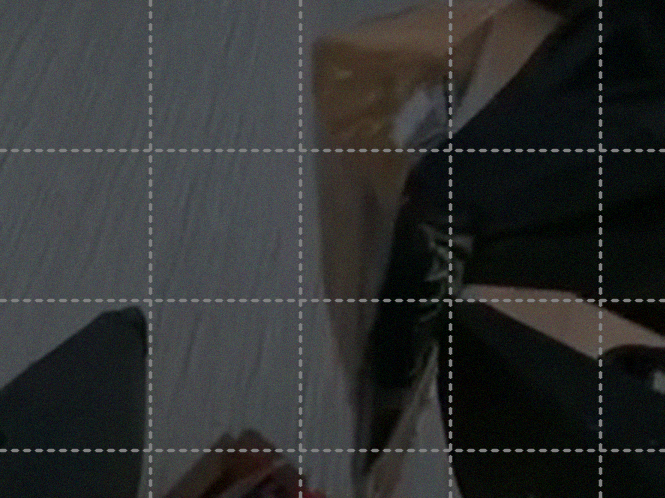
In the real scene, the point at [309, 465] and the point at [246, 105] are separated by 7 in, point to point.
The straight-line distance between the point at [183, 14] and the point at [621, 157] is 13 in.
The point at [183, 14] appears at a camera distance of 17 in.
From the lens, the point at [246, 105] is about 16 in away.
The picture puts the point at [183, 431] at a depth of 12 in.
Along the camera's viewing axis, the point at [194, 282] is 14 in out.
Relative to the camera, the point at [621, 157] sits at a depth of 5 in.
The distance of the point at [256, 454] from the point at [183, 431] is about 3 in.
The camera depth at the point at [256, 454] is 10 in.
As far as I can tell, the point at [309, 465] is 13 in from the camera.
